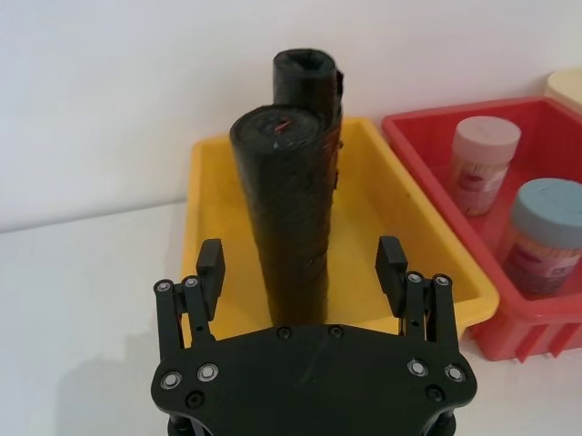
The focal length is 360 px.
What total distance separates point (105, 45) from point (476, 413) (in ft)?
1.224

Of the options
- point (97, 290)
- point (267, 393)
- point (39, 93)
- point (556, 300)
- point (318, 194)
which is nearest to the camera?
point (267, 393)

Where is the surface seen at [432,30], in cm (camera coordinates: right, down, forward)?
(13.8, -18.4, 34.5)

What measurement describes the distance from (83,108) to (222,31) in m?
0.136

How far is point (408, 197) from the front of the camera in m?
0.281

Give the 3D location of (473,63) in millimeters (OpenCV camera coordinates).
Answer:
(195, -167, 378)

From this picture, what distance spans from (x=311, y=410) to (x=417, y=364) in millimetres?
35

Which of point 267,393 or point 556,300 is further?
point 556,300

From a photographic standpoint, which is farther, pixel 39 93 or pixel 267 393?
pixel 39 93

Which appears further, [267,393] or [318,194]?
[318,194]

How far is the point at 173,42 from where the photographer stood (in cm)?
29.1

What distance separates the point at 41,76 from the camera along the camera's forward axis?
28.1 centimetres

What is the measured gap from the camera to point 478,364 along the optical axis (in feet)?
0.803

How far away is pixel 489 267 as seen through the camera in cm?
22.0

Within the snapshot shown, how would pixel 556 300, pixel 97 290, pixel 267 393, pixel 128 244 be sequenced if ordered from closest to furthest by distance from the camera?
pixel 267 393 < pixel 556 300 < pixel 97 290 < pixel 128 244

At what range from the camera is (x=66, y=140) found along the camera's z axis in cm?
31.9

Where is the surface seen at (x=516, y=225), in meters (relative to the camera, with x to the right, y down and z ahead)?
(0.158, 0.004, 0.248)

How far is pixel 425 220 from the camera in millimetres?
259

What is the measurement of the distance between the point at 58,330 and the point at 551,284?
0.382 m

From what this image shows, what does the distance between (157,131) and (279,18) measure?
5.87 inches

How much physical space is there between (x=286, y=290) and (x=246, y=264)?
0.366ft

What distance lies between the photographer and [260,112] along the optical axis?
18.1 centimetres

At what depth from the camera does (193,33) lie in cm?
29.1
